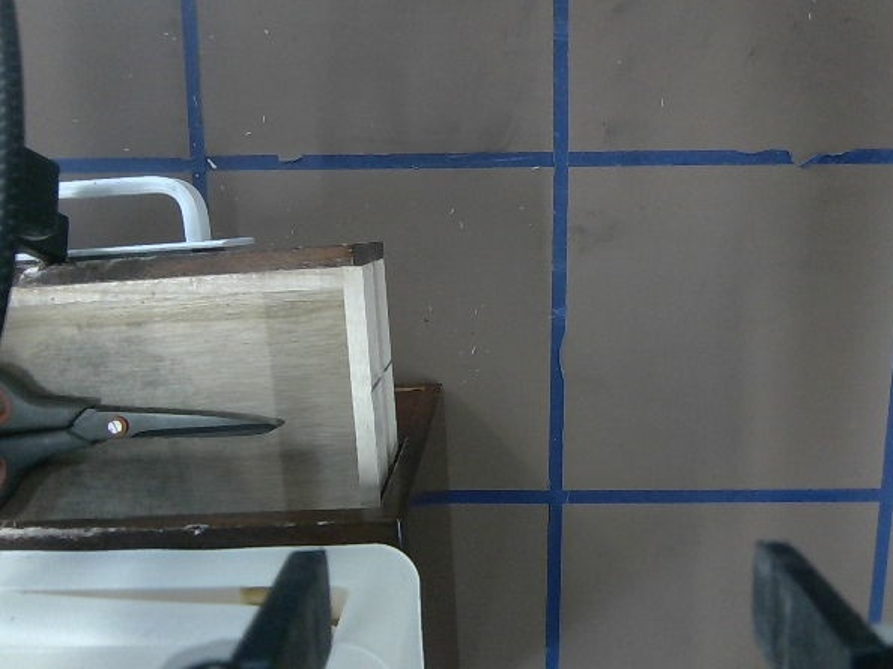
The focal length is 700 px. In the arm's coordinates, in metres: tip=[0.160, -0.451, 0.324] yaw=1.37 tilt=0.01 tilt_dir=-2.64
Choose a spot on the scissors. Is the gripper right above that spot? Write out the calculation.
Scissors: pixel (41, 424)
Spot straight below the gripper: (509, 349)
Error right in the image ≈ -0.203 m
Error up in the image ≈ 0.000 m
Image right, in the arm's axes = (cos(yaw), sin(yaw)) = (cos(1.37), sin(1.37)) = (0.199, 0.980)
Image up, in the arm's axes = (-sin(yaw), cos(yaw)) = (-0.980, 0.199)
Move = error right · image right + error up · image up = -0.203 · (0.199, 0.980) + 0.000 · (-0.980, 0.199) = (-0.040, -0.199) m
Goal = tip + move = (0.160, -0.451) + (-0.040, -0.199) = (0.120, -0.650) m
Distance to move = √((-0.040)² + (-0.199)²) = 0.203 m
Lined up (within 0.02 m)? 0.203 ≥ 0.02, so no
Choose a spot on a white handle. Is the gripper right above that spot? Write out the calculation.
White handle: pixel (196, 217)
Spot straight below the gripper: (509, 349)
Error right in the image ≈ -0.201 m
Error up in the image ≈ 0.094 m
Image right, in the arm's axes = (cos(yaw), sin(yaw)) = (cos(1.37), sin(1.37)) = (0.199, 0.980)
Image up, in the arm's axes = (-sin(yaw), cos(yaw)) = (-0.980, 0.199)
Move = error right · image right + error up · image up = -0.201 · (0.199, 0.980) + 0.094 · (-0.980, 0.199) = (-0.132, -0.178) m
Goal = tip + move = (0.160, -0.451) + (-0.132, -0.178) = (0.028, -0.629) m
Distance to move = √((-0.132)² + (-0.178)²) = 0.222 m
Lined up (within 0.02 m)? 0.222 ≥ 0.02, so no
